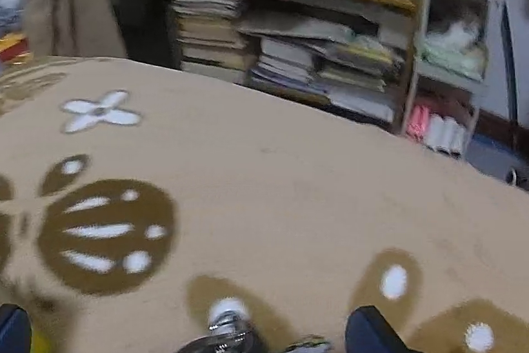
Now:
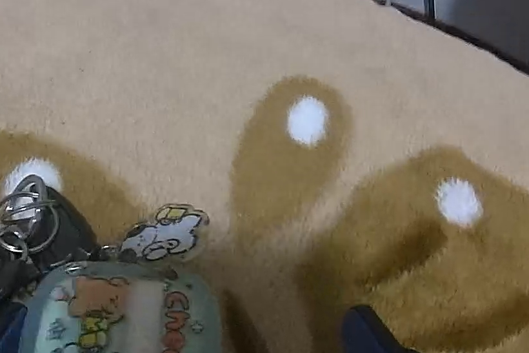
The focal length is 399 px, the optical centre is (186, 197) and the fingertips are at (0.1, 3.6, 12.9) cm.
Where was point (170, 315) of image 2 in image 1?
out of view
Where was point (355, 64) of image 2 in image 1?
[430, 235]
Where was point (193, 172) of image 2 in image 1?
[324, 314]
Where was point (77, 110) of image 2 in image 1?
[253, 263]
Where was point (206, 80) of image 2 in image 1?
[331, 245]
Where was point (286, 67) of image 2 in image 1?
[385, 240]
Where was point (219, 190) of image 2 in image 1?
[338, 325]
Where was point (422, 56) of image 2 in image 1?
[482, 220]
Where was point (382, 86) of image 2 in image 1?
[446, 255]
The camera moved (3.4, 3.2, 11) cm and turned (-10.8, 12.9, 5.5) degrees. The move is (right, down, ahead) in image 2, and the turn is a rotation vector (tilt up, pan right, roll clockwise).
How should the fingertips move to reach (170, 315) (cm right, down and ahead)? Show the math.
In image 1: out of view, so can't triangulate
Depth by eye ≈ 10.1 cm
Right of the camera = (x - centre x) · depth / focal length = (170 - 186) · 10.1 / 399 = -0.4 cm
Down from the camera = (y - centre y) · depth / focal length = (315 - 197) · 10.1 / 399 = 3.0 cm
Offset = (right, down, depth) - fingertips = (-0.4, 3.0, 10.1) - (0.1, 3.6, 12.9) = (-0.5, -0.6, -2.8) cm
Would the fingertips close on that exact spot? maybe
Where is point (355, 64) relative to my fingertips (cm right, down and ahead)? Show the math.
In image 1: (430, 235)
Lens distortion: too large to triangulate
Depth by eye ≈ 19.5 cm
Right of the camera ≈ 9.2 cm
Down from the camera ≈ -7.2 cm
Offset = (right, down, depth) - fingertips = (9.2, -7.2, 19.5) - (0.1, 3.6, 12.9) = (9.1, -10.8, 6.6) cm
Would the fingertips close on that exact spot? no
